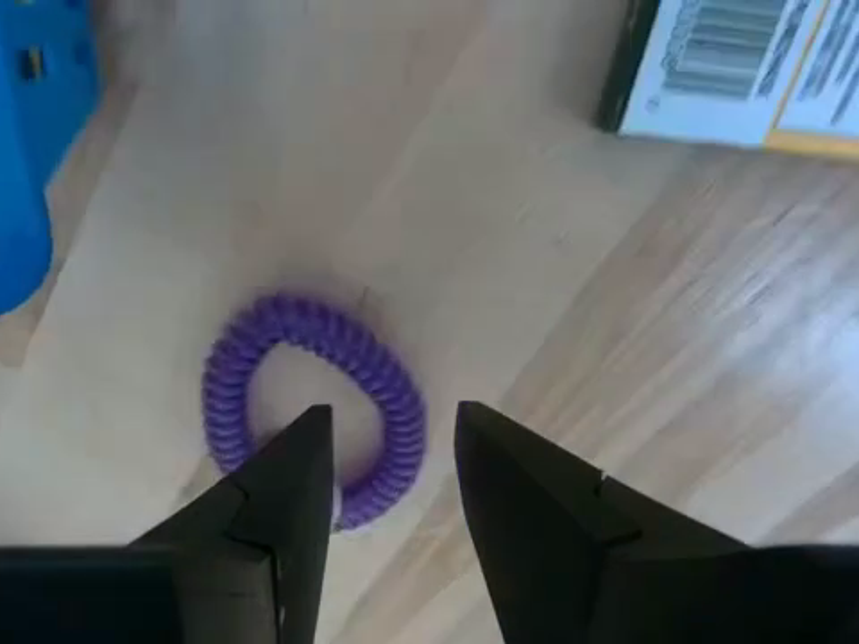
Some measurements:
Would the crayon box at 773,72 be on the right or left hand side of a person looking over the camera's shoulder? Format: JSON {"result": "right"}
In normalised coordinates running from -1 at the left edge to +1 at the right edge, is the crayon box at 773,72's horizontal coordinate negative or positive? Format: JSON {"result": "positive"}
